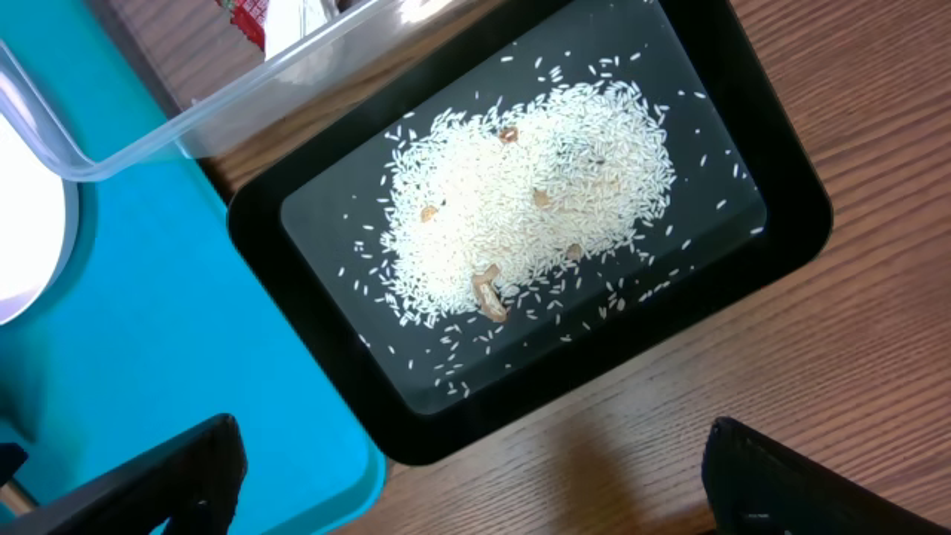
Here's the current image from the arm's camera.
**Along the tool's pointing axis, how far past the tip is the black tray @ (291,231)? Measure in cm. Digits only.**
20.7

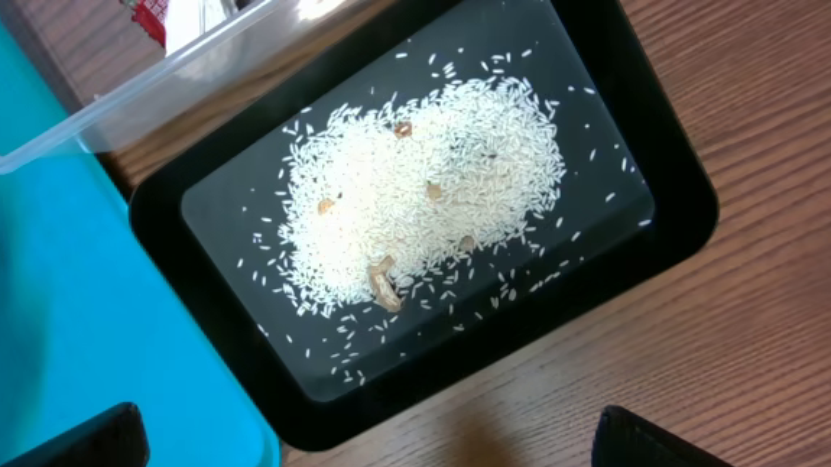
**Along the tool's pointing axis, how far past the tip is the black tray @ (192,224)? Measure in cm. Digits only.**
20.7

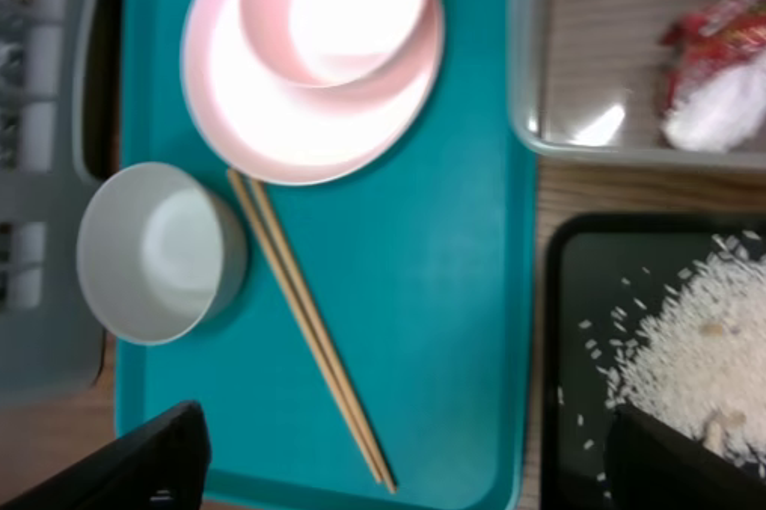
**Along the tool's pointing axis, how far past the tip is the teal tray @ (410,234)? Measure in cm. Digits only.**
22.7

